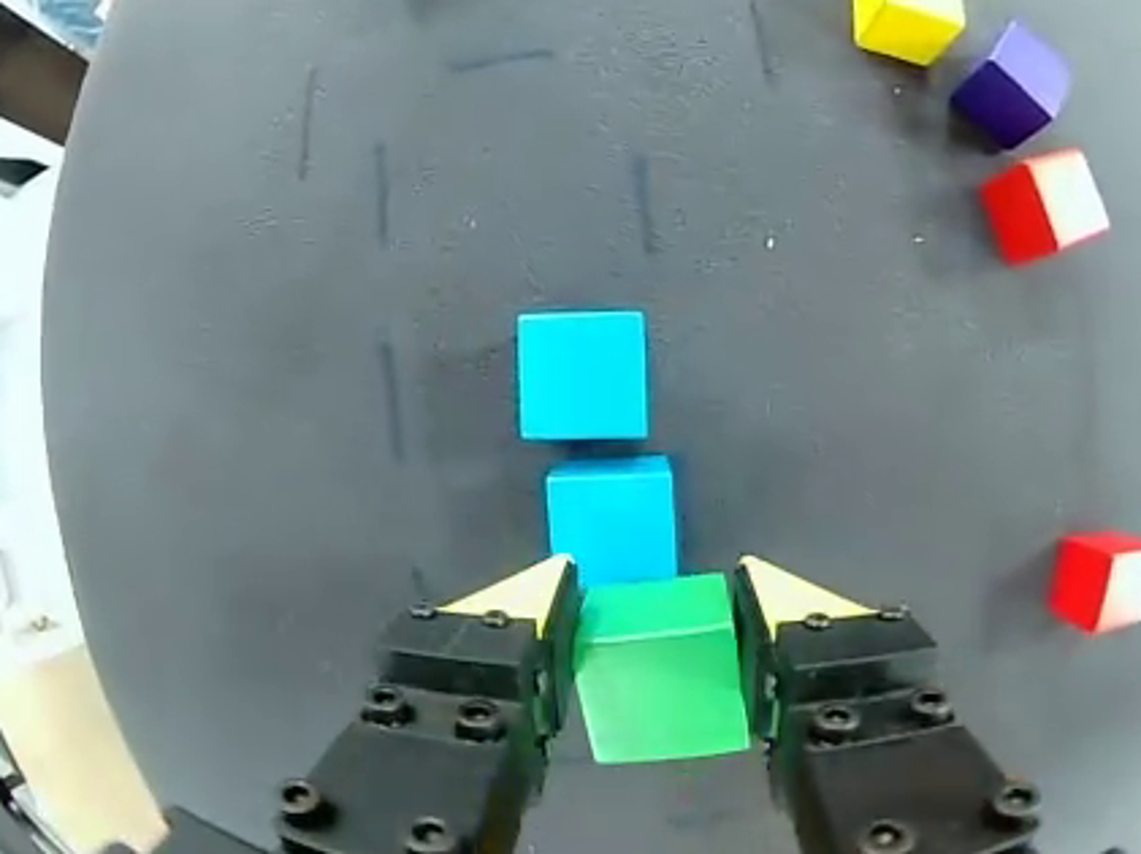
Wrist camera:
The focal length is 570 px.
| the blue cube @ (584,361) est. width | 3.0 cm |
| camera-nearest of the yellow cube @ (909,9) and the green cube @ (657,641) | The green cube |
